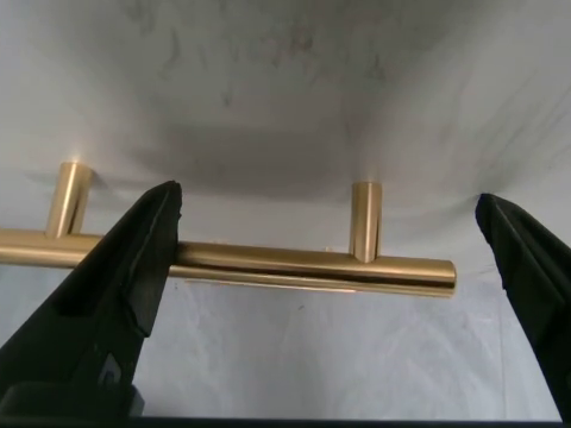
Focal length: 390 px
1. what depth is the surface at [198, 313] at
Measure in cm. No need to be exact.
Roughly 52cm.
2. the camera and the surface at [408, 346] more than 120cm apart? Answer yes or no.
No.
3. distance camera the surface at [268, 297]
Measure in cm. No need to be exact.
Roughly 52cm.
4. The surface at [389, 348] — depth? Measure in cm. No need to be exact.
Roughly 50cm.
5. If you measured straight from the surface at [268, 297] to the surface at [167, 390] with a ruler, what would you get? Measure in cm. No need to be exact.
Roughly 17cm.
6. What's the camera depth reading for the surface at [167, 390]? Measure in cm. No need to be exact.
Roughly 49cm.
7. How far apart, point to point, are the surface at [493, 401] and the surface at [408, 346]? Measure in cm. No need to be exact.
Roughly 12cm.
